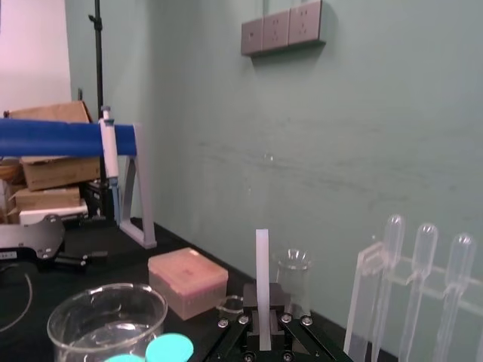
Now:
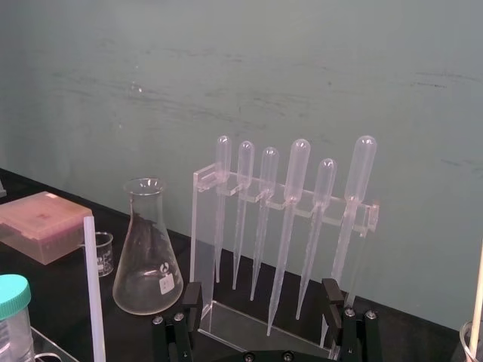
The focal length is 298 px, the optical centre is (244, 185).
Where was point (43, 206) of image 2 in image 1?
[187, 262]
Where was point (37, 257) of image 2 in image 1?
[179, 311]
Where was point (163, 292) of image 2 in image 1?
out of view
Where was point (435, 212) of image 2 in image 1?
out of view
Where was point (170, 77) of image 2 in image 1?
[302, 146]
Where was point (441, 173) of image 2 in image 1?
out of view
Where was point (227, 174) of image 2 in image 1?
[397, 258]
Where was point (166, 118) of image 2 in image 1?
[294, 185]
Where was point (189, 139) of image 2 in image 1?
[317, 206]
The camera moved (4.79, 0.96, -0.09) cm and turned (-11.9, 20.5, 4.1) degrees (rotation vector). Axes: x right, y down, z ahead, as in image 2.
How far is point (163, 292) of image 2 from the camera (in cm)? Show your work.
In image 1: out of view, so can't triangulate
Depth by eye ≈ 34.3 cm
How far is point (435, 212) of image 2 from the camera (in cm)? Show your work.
In image 1: out of view, so can't triangulate
Depth by eye ≈ 57.3 cm
